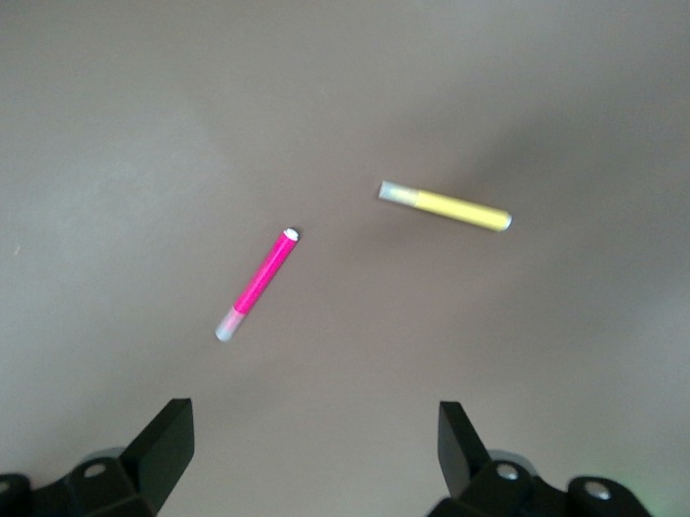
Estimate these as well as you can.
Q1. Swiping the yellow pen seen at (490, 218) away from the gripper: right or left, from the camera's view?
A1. Right

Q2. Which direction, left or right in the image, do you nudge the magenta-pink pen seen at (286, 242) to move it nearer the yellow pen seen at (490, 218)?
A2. Right

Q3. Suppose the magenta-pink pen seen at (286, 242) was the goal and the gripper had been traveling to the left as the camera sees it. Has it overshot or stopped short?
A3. Stopped short

